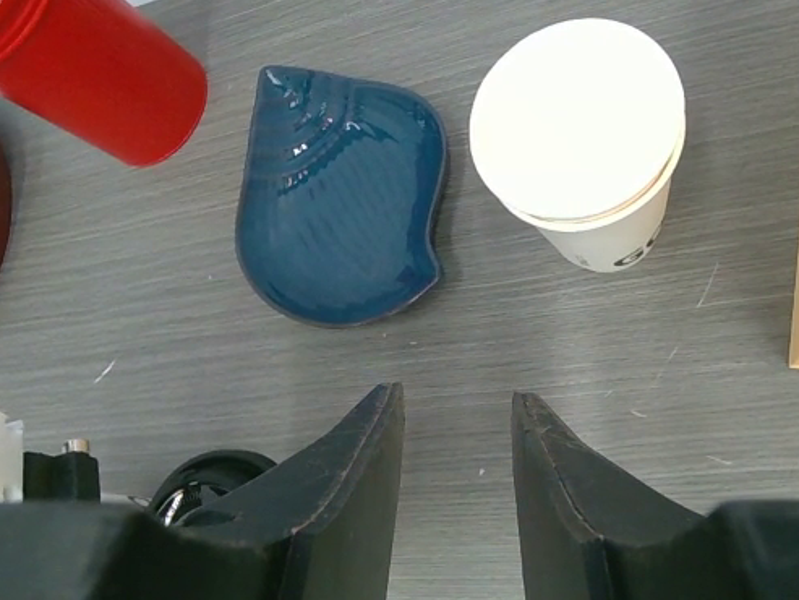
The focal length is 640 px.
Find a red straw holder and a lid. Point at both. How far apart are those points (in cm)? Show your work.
Red straw holder: pixel (65, 47), depth ≈ 40.3 cm
Lid: pixel (577, 115), depth ≈ 26.3 cm
Offset in the image plane ≈ 31.7 cm
Depth offset = 40.3 − 26.3 = 14.0 cm
Straight-line distance = √(offset in the image plane² + depth offset²) = √(31.7² + 14.0²) = 34.7 cm
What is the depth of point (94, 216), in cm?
52.0
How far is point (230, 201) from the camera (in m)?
0.476
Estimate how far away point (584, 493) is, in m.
0.085
